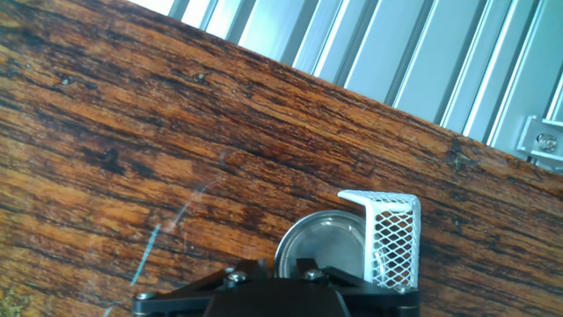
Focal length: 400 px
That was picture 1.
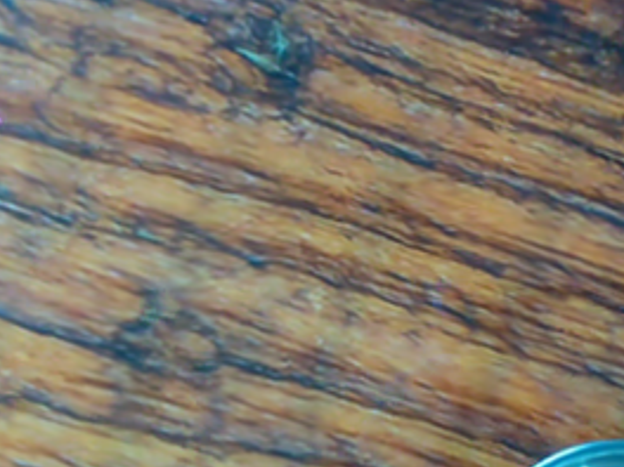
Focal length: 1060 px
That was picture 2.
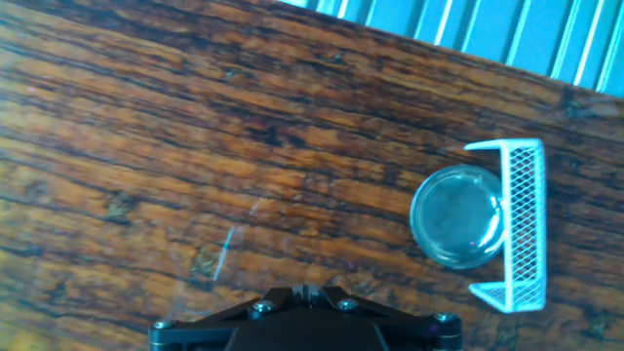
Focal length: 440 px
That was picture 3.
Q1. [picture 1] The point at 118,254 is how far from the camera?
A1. 25.9 cm

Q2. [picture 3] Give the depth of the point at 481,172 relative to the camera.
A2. 34.5 cm

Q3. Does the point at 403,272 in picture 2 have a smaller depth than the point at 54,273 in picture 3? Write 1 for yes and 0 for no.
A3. 1

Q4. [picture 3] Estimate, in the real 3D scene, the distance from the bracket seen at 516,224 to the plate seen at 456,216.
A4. 5.7 cm

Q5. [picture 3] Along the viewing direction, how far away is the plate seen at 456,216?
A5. 35.0 cm

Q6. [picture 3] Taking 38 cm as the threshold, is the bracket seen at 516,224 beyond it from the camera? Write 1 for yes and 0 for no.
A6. 0

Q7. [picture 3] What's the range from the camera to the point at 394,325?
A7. 11.7 cm

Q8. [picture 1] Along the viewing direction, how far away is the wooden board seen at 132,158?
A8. 26.1 cm

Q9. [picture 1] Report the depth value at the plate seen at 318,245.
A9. 27.7 cm

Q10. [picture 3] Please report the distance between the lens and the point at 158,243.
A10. 33.7 cm

